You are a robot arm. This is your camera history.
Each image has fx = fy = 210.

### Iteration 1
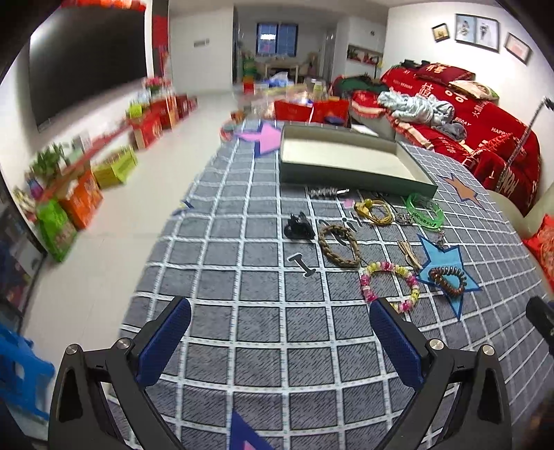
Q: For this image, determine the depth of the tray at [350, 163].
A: The tray at [350, 163] has a depth from the camera of 38.5 centimeters.
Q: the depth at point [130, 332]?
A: Point [130, 332] has a depth from the camera of 15.5 centimeters.
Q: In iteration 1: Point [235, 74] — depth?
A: The estimated depth of point [235, 74] from the camera is 390.0 centimeters.

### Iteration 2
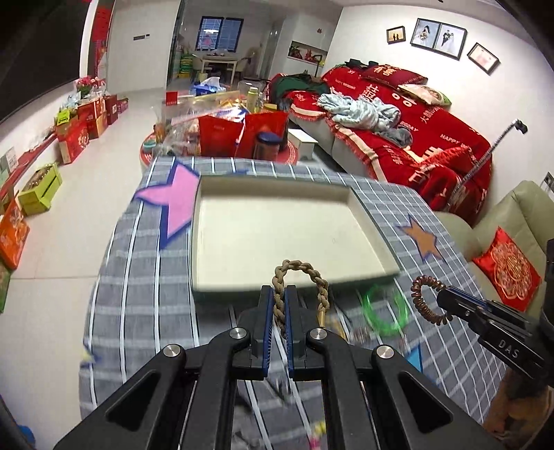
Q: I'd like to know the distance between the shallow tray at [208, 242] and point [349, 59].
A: A string stretched from the shallow tray at [208, 242] to point [349, 59] would measure 324.6 centimeters.
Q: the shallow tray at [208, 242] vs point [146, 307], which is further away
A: Comparing how far the shallow tray at [208, 242] and point [146, 307] are from the camera, the farther is the shallow tray at [208, 242].
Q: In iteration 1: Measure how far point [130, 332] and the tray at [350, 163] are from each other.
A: Taking depth into account, point [130, 332] and the tray at [350, 163] are 43.4 centimeters apart.
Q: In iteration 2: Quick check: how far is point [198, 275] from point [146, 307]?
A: A straight line from point [198, 275] to point [146, 307] would be 7.6 centimeters long.
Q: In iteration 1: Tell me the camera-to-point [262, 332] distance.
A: Looking through the camera, point [262, 332] is about 17.2 centimeters away.
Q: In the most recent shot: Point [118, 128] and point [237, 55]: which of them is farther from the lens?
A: Of point [118, 128] and point [237, 55], the more distant from the viewpoint is point [237, 55].
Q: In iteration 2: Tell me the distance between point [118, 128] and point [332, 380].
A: A string stretched from point [118, 128] to point [332, 380] would measure 273.4 centimeters.
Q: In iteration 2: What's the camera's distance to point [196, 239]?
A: Looking through the camera, point [196, 239] is about 26.4 centimeters away.
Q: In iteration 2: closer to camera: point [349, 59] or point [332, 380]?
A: Measured from the camera, the closer of point [349, 59] and point [332, 380] is point [332, 380].
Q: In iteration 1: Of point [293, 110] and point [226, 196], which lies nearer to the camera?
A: The nearer to the camera, of point [293, 110] and point [226, 196], is point [226, 196].
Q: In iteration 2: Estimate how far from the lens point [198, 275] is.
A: Seen from the camera, point [198, 275] lies at a depth of 24.3 centimeters.
